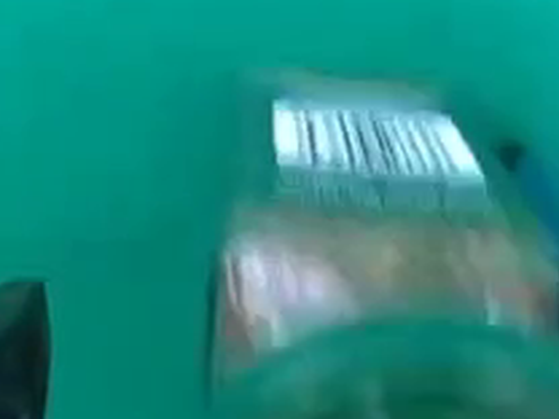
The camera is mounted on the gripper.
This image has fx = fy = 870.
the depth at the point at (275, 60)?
The point at (275, 60) lies at roughly 17.6 centimetres from the camera.
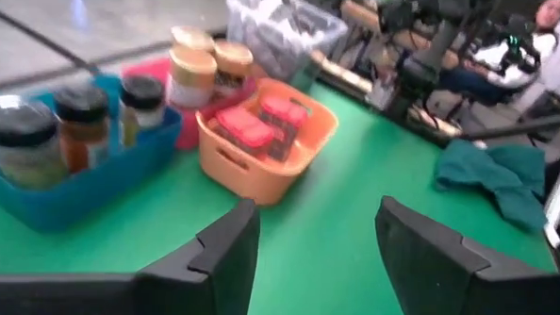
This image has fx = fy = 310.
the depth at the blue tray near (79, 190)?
The blue tray near (79, 190) lies at roughly 28.2 centimetres from the camera.
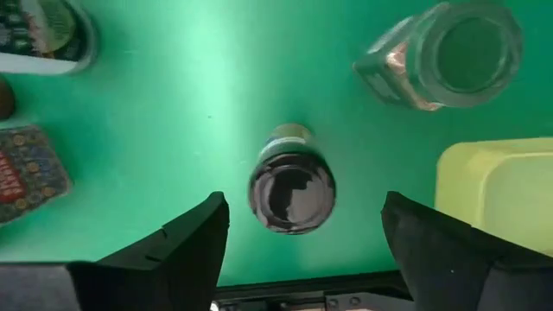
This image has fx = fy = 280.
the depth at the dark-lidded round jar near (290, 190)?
The dark-lidded round jar near (290, 190) lies at roughly 12.8 centimetres from the camera.
